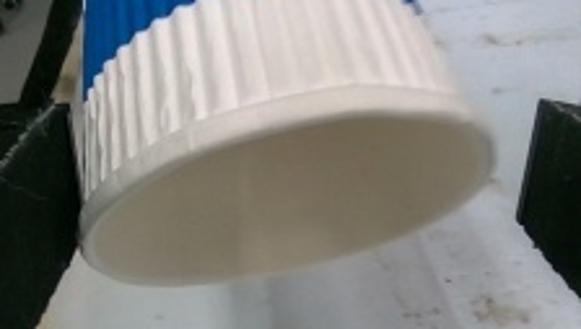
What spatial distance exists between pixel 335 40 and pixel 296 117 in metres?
0.01

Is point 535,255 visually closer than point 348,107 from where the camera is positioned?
No

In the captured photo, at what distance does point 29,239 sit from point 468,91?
0.994ft

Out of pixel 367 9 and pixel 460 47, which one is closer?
pixel 367 9

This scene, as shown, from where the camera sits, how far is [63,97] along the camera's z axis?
0.36m

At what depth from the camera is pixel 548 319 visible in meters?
0.22

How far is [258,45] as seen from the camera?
79 millimetres

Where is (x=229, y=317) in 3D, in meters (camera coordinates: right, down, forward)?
(-0.024, 0.061, 0.224)

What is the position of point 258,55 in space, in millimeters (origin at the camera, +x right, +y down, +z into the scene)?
(-5, -15, 78)

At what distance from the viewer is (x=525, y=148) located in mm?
301

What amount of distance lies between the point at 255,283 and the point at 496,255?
103 millimetres

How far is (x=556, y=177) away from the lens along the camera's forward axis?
97mm

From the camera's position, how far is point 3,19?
5.885 feet

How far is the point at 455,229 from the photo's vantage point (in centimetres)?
25.8

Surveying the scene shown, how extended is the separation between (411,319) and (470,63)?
0.20 m

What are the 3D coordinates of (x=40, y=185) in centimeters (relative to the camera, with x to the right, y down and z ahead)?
(-3.8, 0.3, 8.3)

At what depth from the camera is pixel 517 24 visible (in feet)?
1.33

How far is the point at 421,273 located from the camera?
238mm

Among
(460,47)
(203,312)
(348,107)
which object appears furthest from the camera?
(460,47)

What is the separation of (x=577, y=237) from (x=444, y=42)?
1.048 ft

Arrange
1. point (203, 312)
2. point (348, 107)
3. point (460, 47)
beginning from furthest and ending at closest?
point (460, 47) → point (203, 312) → point (348, 107)
